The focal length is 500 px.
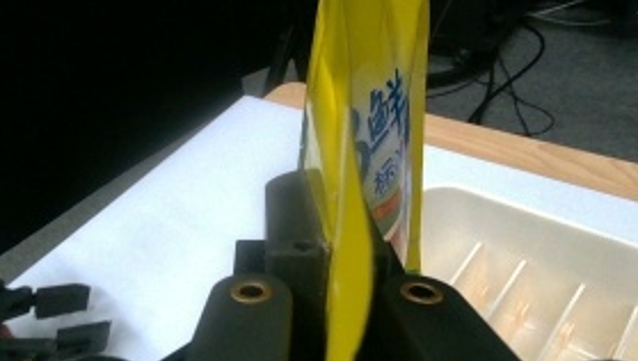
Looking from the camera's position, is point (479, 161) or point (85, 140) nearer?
point (479, 161)

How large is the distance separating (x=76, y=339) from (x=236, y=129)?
0.970 ft

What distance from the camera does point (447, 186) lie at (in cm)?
30.0

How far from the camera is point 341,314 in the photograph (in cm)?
7.3

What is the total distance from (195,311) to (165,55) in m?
1.031

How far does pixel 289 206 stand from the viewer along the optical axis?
0.094 m

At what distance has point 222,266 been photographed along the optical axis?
0.404 metres

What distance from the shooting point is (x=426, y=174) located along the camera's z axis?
17.90 inches

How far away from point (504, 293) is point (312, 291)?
244mm

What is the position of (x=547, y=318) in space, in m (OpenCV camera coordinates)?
(0.133, 0.082, 0.309)

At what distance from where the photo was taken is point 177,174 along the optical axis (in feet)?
1.678

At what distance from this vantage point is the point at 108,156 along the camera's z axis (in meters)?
1.188

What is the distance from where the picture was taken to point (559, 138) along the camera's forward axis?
1.426m

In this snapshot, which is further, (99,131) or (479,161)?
(99,131)

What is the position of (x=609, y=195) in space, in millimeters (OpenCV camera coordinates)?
(217, 12, 403)

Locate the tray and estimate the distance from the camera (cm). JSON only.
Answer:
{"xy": [577, 286], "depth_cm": 28.1}

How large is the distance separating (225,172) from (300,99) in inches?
5.92

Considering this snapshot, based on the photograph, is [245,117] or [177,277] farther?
[245,117]
